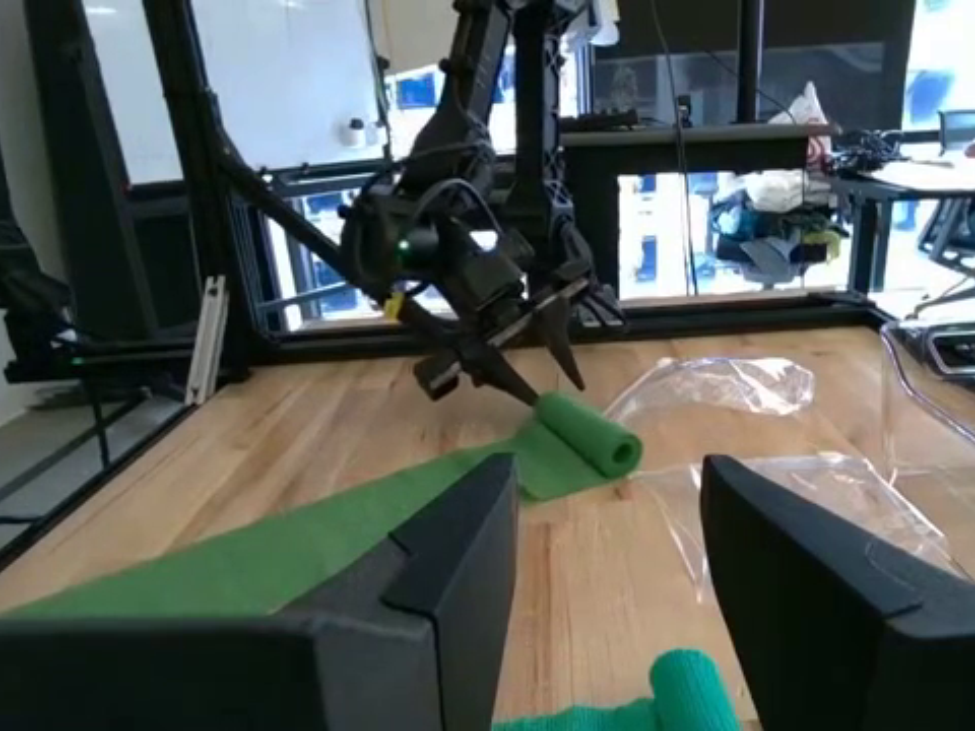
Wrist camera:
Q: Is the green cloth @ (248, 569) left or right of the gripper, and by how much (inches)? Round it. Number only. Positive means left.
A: +8
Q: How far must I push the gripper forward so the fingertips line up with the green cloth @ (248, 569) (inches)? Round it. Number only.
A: 9
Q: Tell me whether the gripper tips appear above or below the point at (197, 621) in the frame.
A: above
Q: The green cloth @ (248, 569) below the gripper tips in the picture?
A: yes
